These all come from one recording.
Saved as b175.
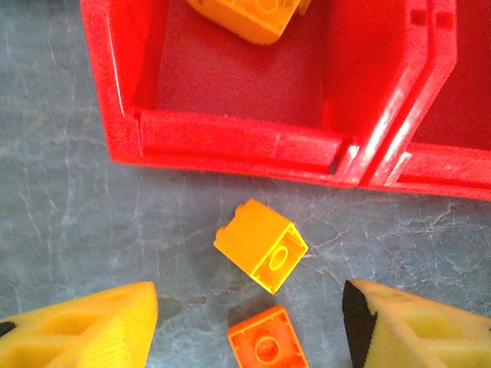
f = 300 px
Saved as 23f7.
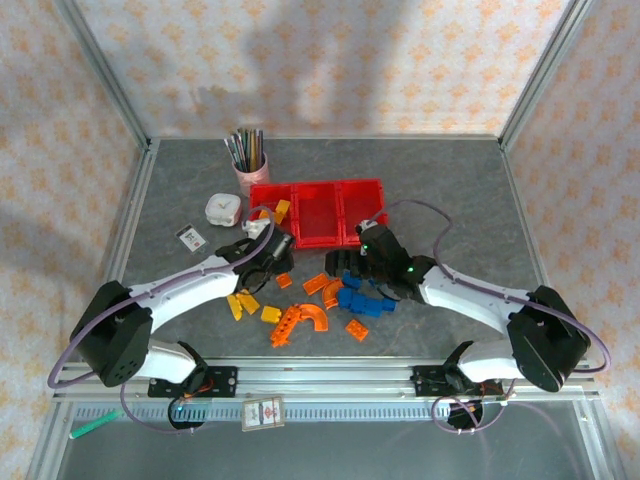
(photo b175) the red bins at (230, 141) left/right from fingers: Left by 0.007 m.
